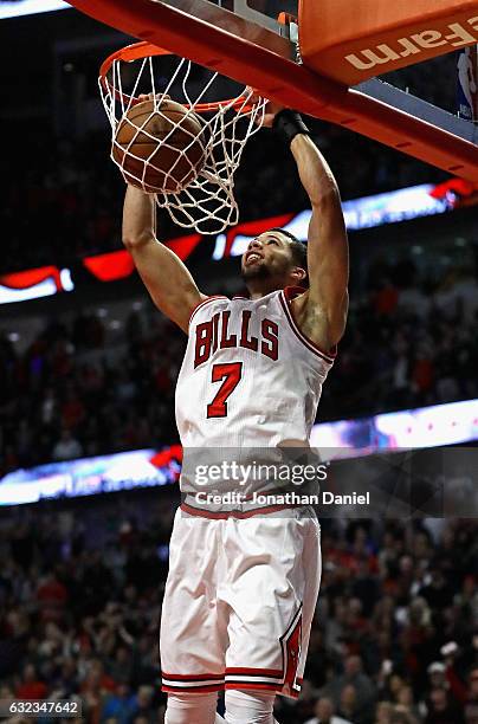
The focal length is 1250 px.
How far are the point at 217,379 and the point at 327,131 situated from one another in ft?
43.5

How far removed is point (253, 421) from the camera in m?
4.18

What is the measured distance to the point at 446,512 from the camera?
36.2 ft

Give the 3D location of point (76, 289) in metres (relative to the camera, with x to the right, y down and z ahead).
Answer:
(-2.40, -1.08, 18.44)

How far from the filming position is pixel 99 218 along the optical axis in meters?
18.0

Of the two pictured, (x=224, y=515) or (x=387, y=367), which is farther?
(x=387, y=367)

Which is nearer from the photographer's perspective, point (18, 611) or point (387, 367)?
point (18, 611)

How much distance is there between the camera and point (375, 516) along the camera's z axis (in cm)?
1191

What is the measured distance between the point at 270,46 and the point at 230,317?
3.10ft

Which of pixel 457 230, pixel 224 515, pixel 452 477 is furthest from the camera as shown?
pixel 457 230

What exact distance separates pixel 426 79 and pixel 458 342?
33.1 feet

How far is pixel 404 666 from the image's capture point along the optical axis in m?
9.65

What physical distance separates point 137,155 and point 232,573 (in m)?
1.48

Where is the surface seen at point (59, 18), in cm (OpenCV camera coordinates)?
(-270, -517, 1878)

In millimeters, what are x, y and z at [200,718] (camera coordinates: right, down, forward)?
(-126, 1170, 4094)

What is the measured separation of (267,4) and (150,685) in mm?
7389

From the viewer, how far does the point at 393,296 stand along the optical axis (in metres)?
15.9

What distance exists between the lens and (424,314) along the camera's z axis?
1606 centimetres

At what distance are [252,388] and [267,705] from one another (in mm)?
1038

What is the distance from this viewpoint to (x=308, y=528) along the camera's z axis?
4160 millimetres

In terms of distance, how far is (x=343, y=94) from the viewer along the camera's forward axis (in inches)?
172

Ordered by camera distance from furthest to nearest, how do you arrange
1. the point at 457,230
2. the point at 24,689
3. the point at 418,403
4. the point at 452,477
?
the point at 457,230 > the point at 418,403 > the point at 24,689 > the point at 452,477

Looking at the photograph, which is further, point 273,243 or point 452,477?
point 452,477
